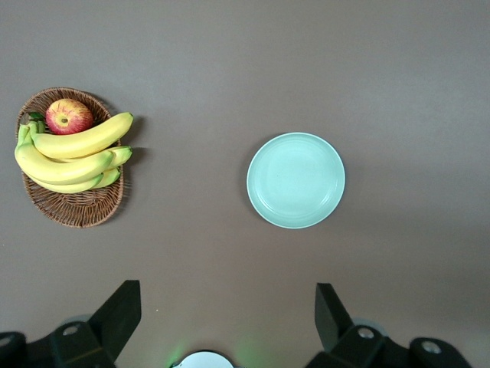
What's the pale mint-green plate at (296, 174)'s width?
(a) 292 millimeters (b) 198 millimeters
b
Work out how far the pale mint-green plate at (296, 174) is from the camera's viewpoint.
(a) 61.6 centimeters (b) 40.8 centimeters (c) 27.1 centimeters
a
